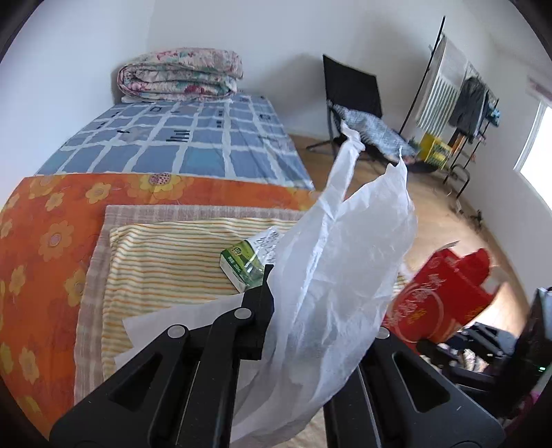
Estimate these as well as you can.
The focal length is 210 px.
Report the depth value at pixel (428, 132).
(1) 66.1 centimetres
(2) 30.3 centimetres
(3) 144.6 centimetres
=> 3
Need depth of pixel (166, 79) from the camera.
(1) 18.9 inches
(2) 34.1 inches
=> 2
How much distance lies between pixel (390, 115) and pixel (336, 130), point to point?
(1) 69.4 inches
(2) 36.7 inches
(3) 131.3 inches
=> 2
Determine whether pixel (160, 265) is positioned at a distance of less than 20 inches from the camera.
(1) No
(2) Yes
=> 2
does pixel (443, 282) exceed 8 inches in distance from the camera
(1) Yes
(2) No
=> 2
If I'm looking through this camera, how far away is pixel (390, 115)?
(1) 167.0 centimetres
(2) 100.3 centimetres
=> 1
